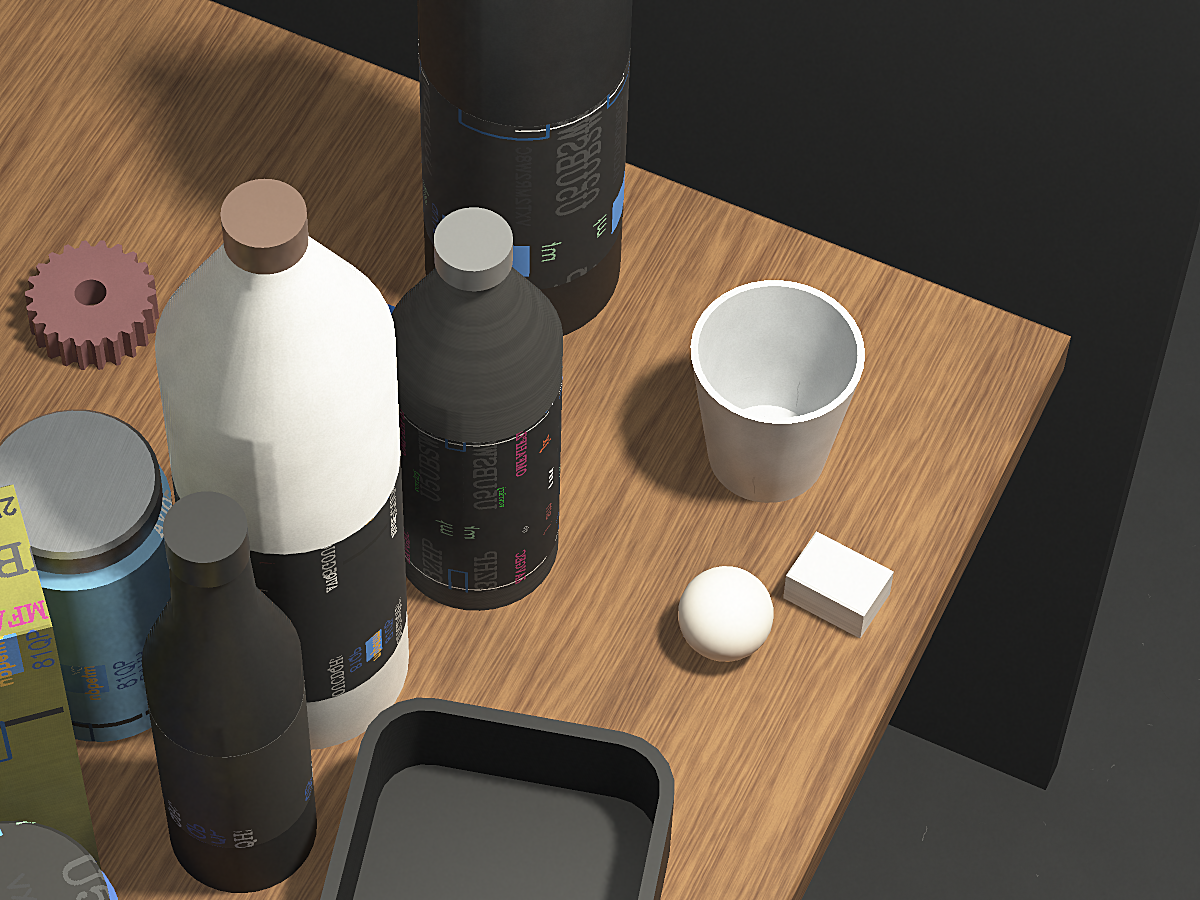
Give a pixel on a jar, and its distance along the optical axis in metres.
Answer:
[94,556], 1.414 metres

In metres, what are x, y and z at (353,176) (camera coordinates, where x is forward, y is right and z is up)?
(1.696, -0.112, 0.125)

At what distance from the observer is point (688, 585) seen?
5.079ft

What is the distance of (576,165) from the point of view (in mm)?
1549

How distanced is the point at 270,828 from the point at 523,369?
8.11 inches

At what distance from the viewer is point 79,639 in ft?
4.78

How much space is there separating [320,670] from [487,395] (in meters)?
0.13

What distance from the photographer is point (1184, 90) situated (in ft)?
5.89

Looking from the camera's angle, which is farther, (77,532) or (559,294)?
(559,294)

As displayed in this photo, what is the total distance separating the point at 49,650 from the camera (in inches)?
52.31

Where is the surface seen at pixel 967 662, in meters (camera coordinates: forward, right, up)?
(2.301, 0.227, -0.131)

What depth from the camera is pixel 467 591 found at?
155.9 cm

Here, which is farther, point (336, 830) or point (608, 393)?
point (608, 393)

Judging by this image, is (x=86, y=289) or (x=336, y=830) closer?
(x=336, y=830)

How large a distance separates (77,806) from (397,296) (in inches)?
12.94

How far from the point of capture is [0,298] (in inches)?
65.13

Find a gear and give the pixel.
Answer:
(100,322)

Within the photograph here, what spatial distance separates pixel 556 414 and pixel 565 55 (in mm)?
143

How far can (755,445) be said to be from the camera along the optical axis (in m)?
1.55
